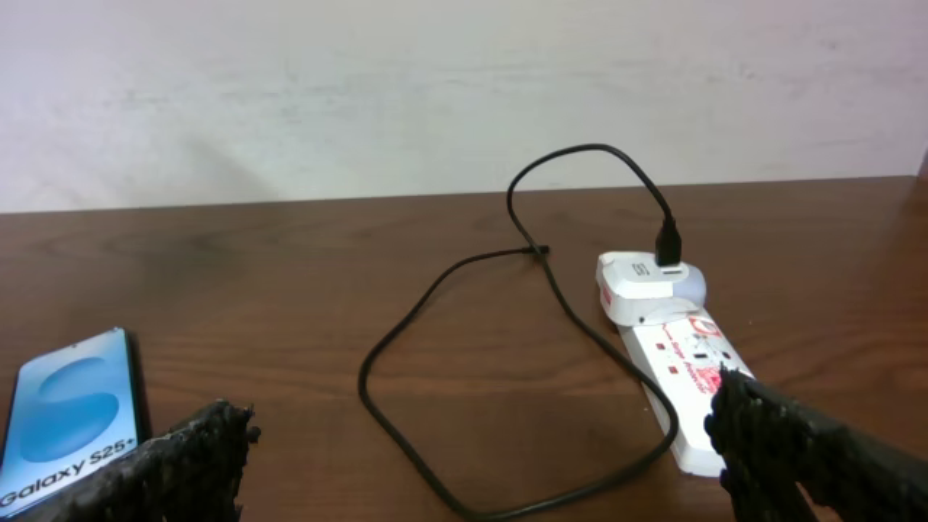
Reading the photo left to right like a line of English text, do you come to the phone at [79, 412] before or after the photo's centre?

before

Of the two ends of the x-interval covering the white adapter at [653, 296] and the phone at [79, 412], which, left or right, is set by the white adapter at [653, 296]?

right

